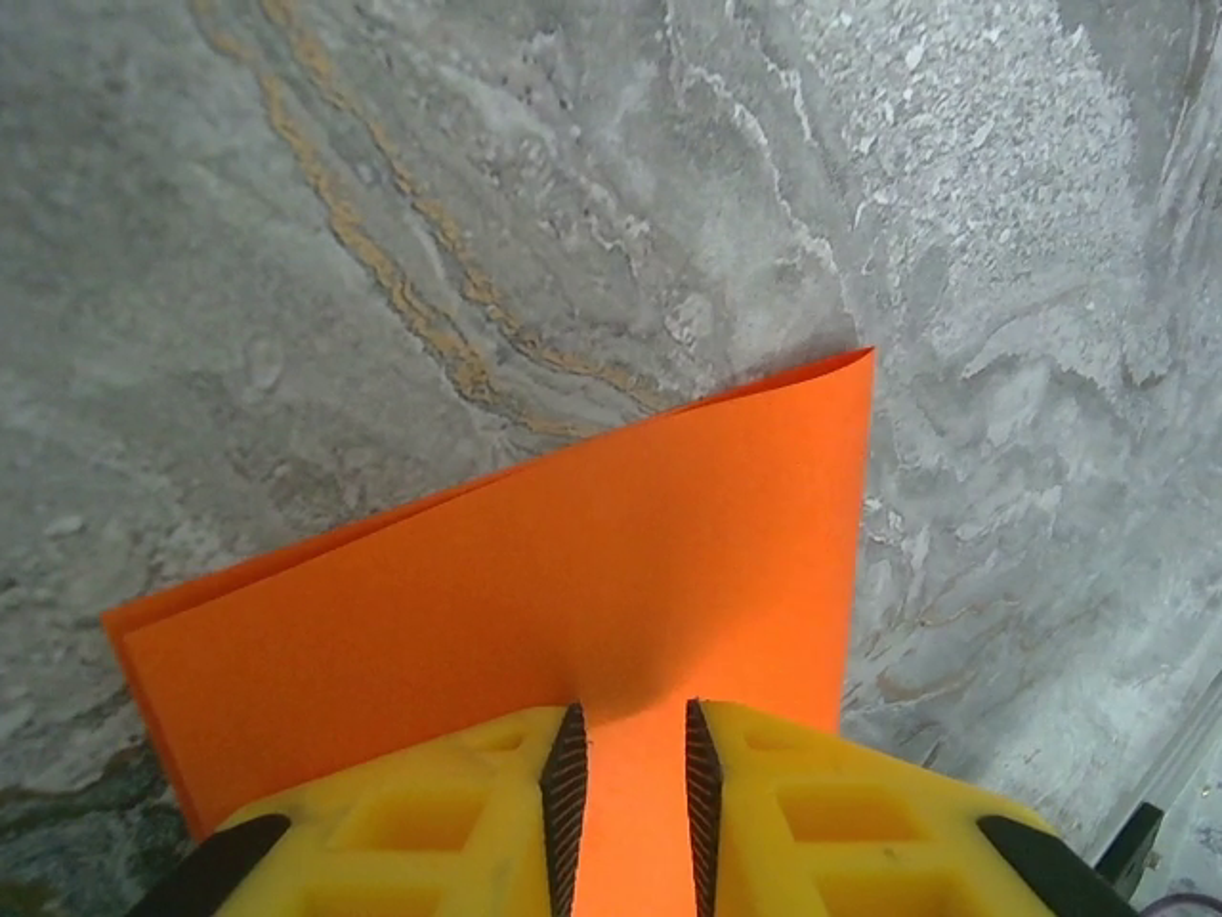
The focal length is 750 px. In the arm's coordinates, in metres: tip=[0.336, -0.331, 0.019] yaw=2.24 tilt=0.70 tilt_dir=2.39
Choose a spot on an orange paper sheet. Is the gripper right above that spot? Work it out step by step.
Orange paper sheet: pixel (646, 568)
Going straight down, the gripper lands at: (613, 726)
Offset right in the image: about 0.005 m
Offset up in the image: about 0.021 m
Image right, in the arm's axes = (cos(yaw), sin(yaw)) = (cos(2.24), sin(2.24)) = (-0.620, 0.784)
Image up, in the arm's axes = (-sin(yaw), cos(yaw)) = (-0.784, -0.620)
Move = offset right * image right + offset up * image up = 0.005 * (-0.620, 0.784) + 0.021 * (-0.784, -0.620) = (-0.020, -0.009) m
New position = tip + move = (0.336, -0.331) + (-0.020, -0.009) = (0.316, -0.340) m
Length of the move = sqrt((-0.020)^2 + (-0.009)^2) = 0.022 m
Lined up (within 0.02 m)? 0.022 >= 0.02, so no
